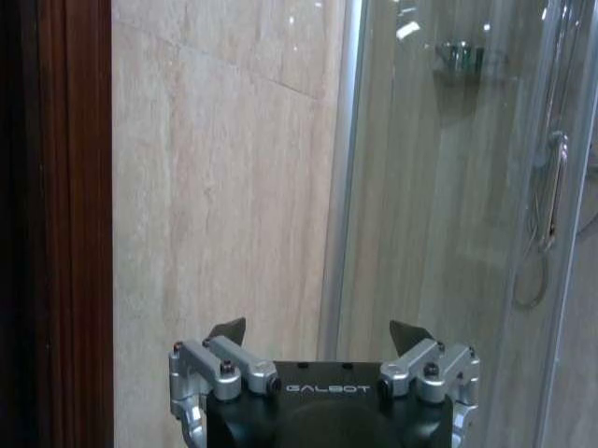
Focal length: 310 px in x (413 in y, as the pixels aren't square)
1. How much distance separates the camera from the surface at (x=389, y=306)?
70.9 cm
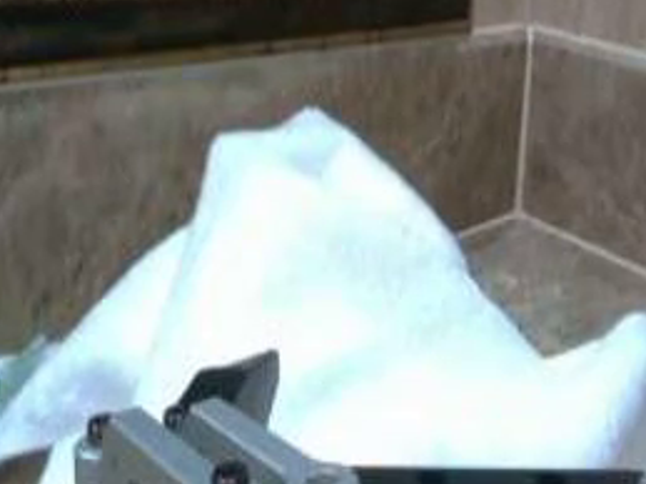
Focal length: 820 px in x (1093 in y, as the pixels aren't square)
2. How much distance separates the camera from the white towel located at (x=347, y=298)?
34.7 cm
